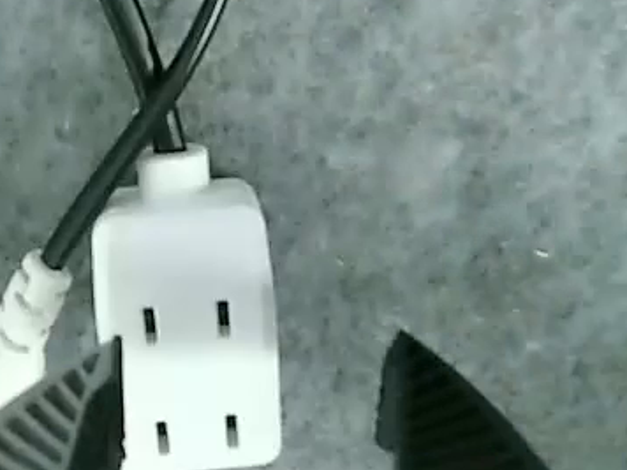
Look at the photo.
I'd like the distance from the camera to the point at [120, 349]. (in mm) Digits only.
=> 128
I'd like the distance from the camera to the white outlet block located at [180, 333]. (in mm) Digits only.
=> 135
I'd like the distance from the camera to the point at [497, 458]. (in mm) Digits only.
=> 98
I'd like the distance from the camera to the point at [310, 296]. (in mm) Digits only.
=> 162
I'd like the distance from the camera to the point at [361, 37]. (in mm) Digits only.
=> 142
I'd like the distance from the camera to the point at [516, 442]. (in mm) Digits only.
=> 102
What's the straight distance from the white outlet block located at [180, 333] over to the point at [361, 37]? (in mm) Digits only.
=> 61
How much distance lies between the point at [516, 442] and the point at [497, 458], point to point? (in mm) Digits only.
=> 5
